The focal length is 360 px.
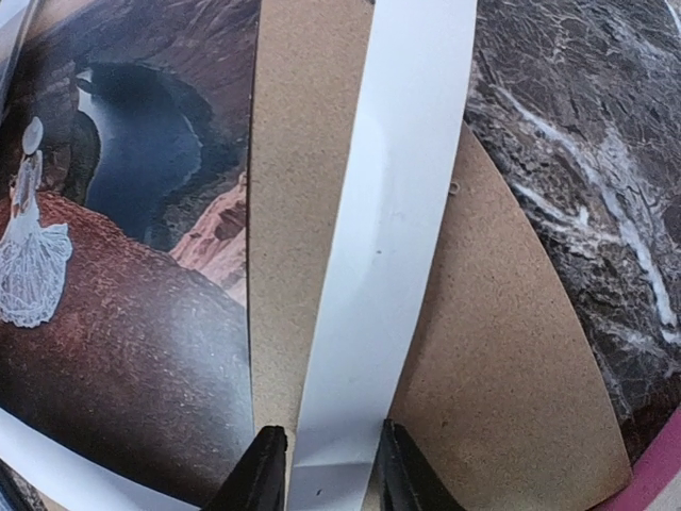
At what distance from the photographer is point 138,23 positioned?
0.127 m

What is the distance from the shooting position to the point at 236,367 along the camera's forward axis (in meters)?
0.109

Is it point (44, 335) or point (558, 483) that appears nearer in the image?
point (558, 483)

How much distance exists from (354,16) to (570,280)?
0.343 ft

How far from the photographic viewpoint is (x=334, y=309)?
0.098 meters

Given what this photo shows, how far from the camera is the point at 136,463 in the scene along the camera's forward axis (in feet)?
0.402

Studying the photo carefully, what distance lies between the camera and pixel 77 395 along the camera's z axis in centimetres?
13.2

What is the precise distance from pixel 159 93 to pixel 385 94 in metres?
0.088

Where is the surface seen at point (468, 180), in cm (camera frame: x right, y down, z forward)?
(3.7, -2.0, 9.2)

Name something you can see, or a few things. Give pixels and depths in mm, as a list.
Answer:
- mat strip (388, 235): 93 mm
- cardboard (500, 352): 89 mm

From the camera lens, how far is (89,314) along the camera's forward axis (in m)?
0.129

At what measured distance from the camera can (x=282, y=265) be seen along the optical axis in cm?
10.6

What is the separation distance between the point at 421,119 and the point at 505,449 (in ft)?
0.314

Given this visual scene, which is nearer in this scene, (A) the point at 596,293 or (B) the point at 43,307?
(A) the point at 596,293

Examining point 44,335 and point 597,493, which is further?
point 44,335

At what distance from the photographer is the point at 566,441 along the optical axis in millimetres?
82

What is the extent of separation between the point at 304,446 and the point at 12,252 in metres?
0.187

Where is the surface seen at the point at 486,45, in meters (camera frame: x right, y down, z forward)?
(0.049, -0.066, 0.094)
